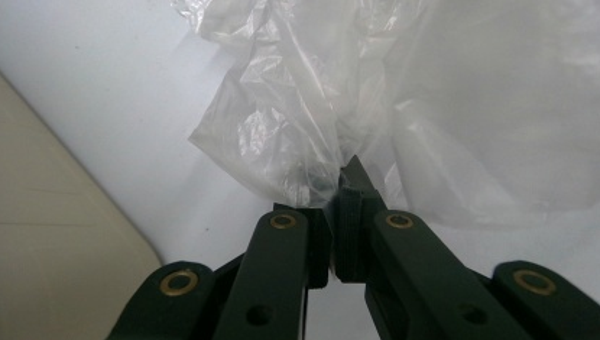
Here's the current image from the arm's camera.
### Check which of point <117, 81> and point <35, 255> is farther from the camera.
point <117, 81>

### In three-dimensional space, how far apart are point <35, 255> and point <246, 300>?
around 2.9 in

### Estimate the camera's range to point <479, 23>.
around 4.6 in

### Estimate how far from the lens point <318, 99> is.
around 4.4 in

